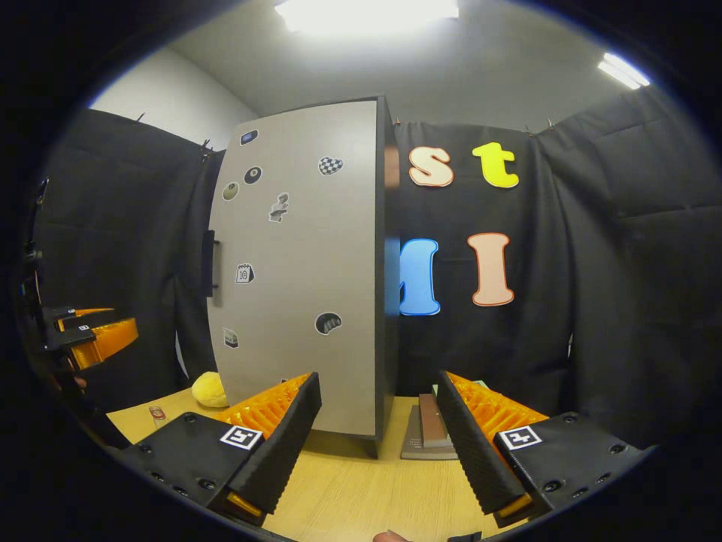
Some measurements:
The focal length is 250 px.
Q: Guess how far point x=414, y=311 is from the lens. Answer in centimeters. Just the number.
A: 80.5
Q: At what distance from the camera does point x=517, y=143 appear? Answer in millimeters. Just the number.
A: 769
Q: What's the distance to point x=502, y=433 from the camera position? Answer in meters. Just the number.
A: 0.060
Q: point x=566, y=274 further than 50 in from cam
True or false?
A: False.
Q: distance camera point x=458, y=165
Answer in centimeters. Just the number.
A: 84.0
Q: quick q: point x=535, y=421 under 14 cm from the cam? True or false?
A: True.
